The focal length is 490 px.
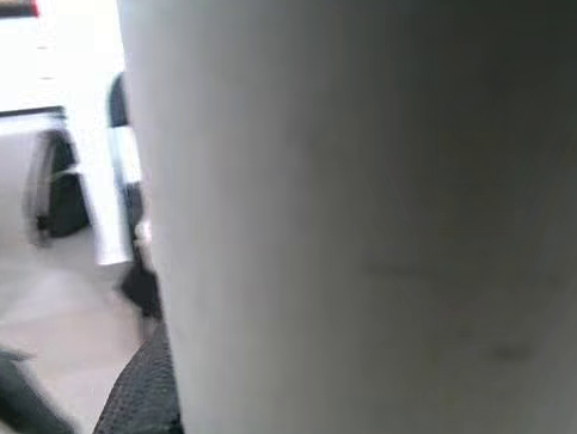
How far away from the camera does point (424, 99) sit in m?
0.04

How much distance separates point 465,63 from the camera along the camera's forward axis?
0.04 m

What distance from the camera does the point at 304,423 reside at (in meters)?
0.06

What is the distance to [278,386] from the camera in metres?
0.06

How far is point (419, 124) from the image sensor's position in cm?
4.4

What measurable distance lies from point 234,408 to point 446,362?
0.089 ft

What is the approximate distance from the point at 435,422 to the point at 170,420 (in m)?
0.04

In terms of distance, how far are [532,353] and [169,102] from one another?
0.159 feet

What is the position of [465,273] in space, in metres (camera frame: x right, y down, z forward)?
(0.018, 0.006, 0.050)

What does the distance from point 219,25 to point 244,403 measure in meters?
0.04

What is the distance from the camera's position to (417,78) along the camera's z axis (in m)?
0.04

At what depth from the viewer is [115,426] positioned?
0.07 meters

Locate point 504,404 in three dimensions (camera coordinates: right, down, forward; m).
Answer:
(0.025, 0.022, 0.057)

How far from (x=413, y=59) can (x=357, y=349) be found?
3.1cm

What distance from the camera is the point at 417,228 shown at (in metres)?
0.05

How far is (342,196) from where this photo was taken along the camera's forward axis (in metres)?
0.05

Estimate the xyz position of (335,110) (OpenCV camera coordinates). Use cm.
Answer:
(0.4, -1.0, 4.5)
